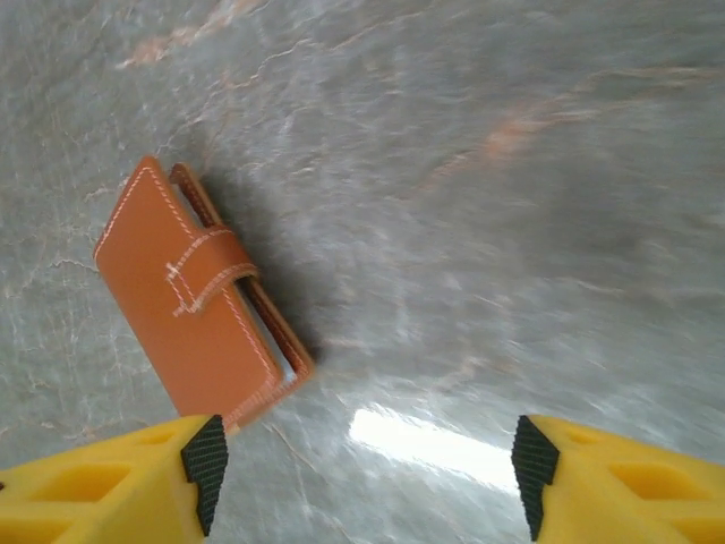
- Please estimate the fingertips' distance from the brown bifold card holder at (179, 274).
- About 0.109 meters from the brown bifold card holder at (179, 274).
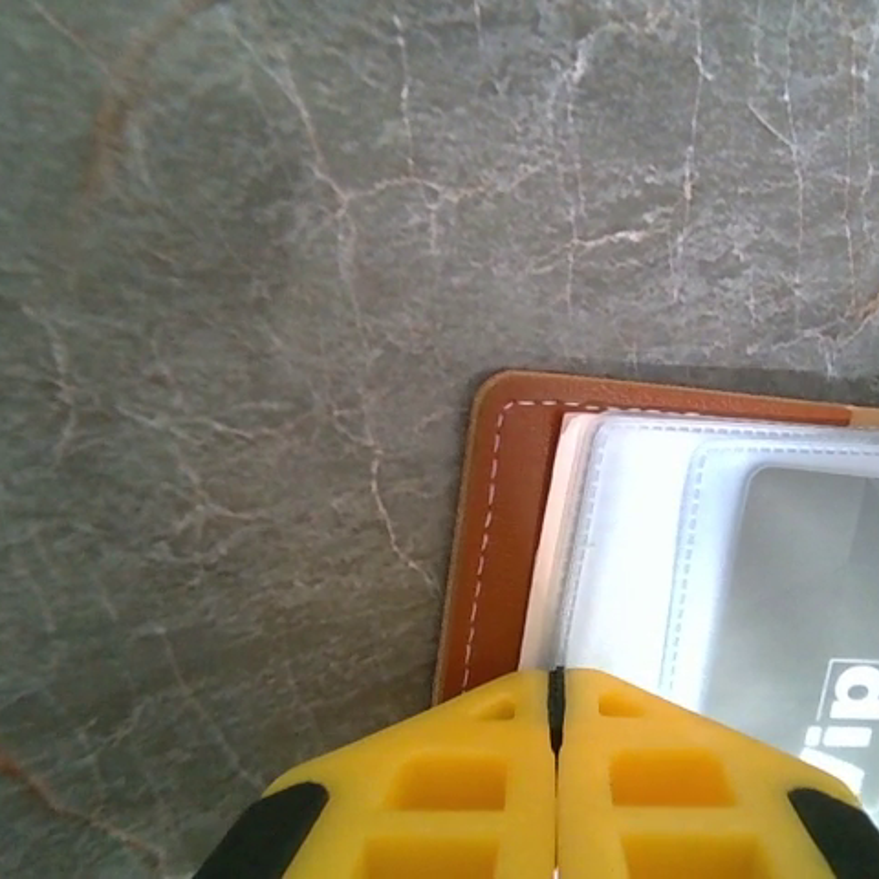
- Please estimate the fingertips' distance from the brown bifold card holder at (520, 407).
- About 0.040 meters from the brown bifold card holder at (520, 407).
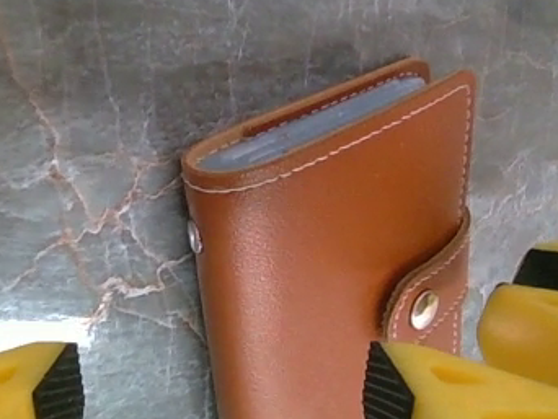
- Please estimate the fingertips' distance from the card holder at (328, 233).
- About 0.043 meters from the card holder at (328, 233).
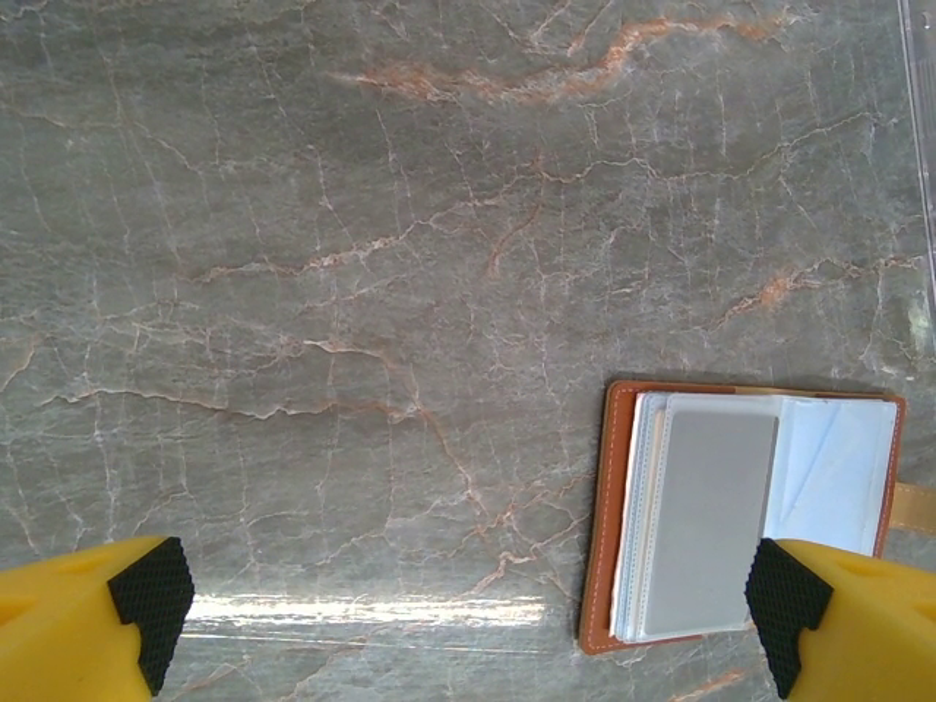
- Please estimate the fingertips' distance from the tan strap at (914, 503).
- About 0.283 meters from the tan strap at (914, 503).
